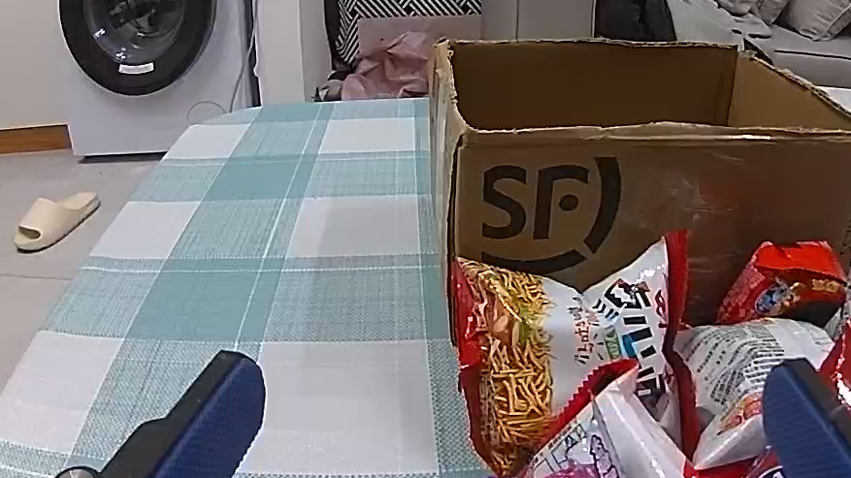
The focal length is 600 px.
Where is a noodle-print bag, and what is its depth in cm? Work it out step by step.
Location: (530, 336)
Edge pixels: (460, 371), (670, 345)
Apparent size = √((670 − 460)² + (371 − 345)²) = 212 px
Physical size ≈ 7.9 cm
Depth = focal length × physical size ÷ apparent size = 600 × 7.9 ÷ 212 = 22.4 cm
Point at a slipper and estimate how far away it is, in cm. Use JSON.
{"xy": [45, 222], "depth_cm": 114.5}
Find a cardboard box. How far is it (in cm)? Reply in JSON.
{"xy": [568, 152], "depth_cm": 22.4}
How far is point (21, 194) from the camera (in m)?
1.335
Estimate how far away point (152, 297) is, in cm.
29.0
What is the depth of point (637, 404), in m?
0.179
